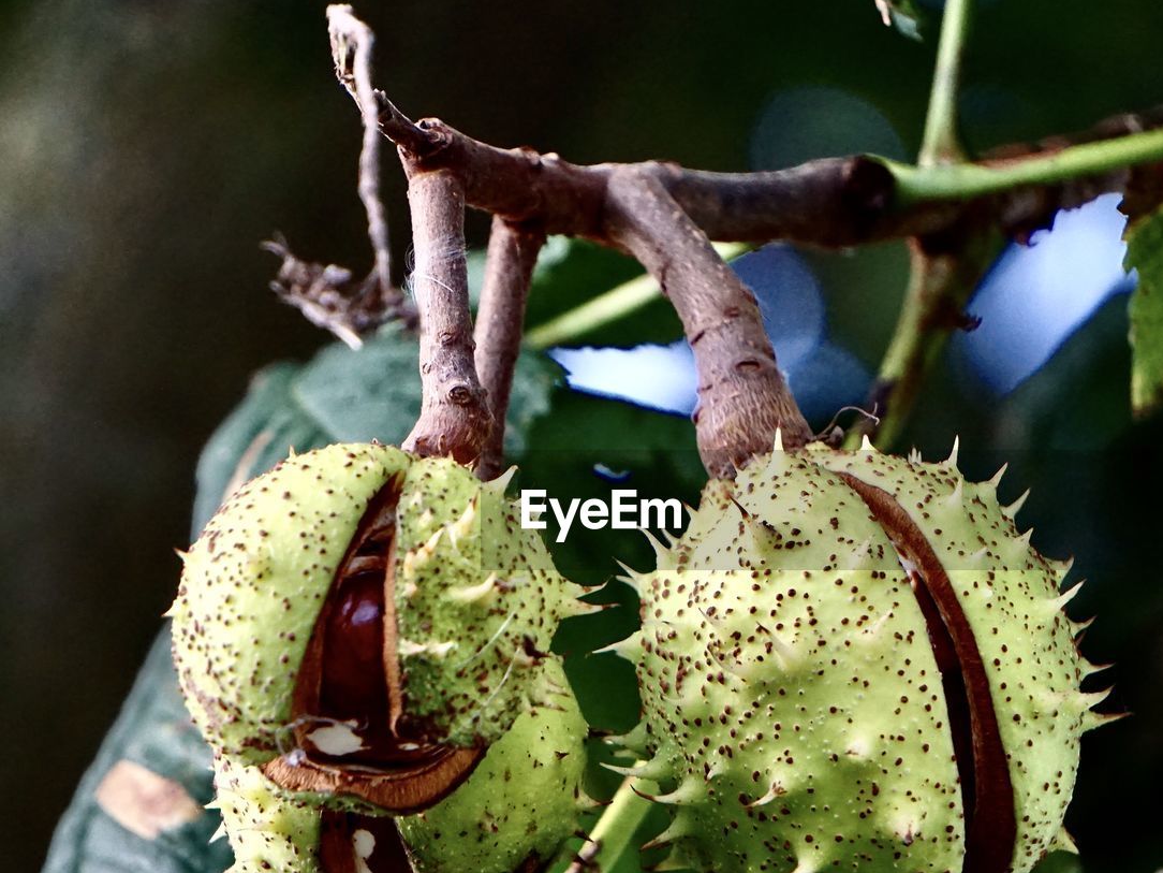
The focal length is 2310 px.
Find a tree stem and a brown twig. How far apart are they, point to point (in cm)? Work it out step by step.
Tree stem: at (707, 325), depth: about 25.7 cm
Brown twig: at (680, 247), depth: about 26.1 cm
Gap in the image plane: about 1.0 cm
Depth gap = 26.1 - 25.7 = 0.4 cm
Straight-line distance = sqrt(gap in the image plane^2 + depth gap^2) = sqrt(1.0^2 + 0.4^2) = 1.1 cm
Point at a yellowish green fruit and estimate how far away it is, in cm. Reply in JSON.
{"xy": [859, 689], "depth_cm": 23.3}
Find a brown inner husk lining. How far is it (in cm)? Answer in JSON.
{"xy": [957, 695], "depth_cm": 24.0}
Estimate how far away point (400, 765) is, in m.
0.233
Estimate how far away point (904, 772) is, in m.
0.234
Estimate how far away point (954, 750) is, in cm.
23.8
